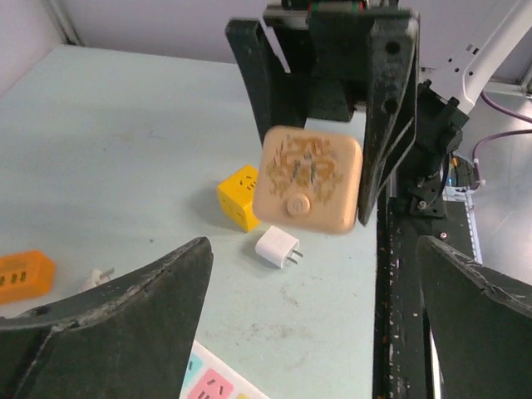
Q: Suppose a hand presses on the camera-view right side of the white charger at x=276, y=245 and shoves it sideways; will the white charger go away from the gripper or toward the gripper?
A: Away from the gripper.
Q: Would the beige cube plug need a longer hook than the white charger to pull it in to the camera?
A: No.
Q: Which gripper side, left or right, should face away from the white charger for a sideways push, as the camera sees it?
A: Right.
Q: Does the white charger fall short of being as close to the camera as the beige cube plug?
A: Yes.
